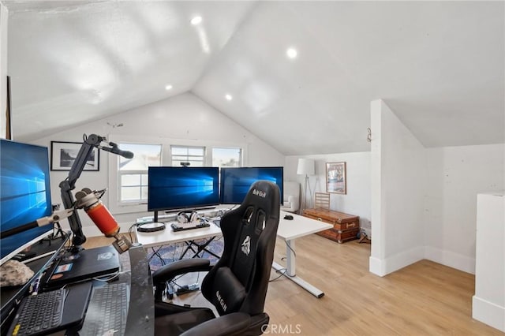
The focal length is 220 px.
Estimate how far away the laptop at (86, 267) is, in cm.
110.8
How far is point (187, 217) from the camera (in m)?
2.107
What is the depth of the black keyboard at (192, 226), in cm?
196.5
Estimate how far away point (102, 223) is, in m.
0.987
